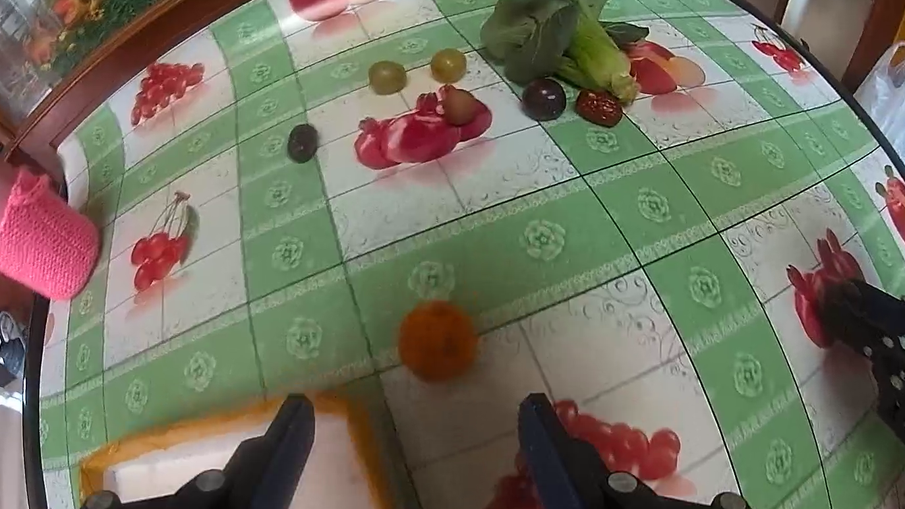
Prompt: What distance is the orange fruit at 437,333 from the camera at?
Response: Maybe 156 mm.

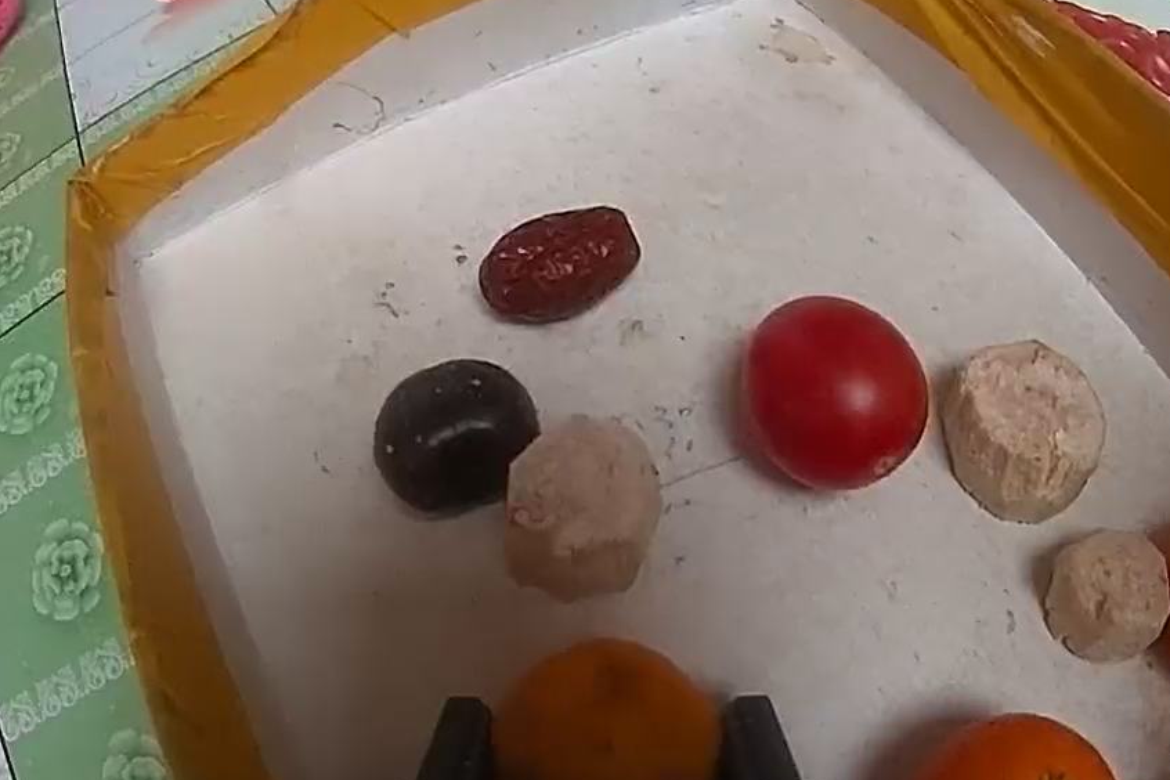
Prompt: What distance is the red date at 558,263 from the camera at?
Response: Maybe 148 mm.

